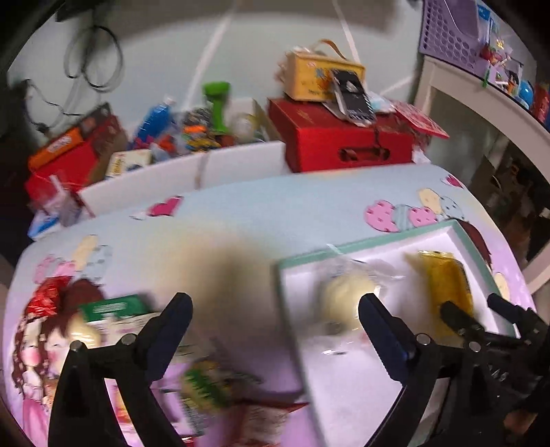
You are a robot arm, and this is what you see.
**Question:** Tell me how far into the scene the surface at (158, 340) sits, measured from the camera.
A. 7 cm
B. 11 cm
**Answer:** A

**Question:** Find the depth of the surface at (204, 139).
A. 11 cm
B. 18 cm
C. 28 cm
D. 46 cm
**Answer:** D

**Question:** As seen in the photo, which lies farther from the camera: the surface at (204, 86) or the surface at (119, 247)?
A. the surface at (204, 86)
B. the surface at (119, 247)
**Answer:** A

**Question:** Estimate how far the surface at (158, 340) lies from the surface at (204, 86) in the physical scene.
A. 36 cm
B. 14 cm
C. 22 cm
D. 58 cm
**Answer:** D

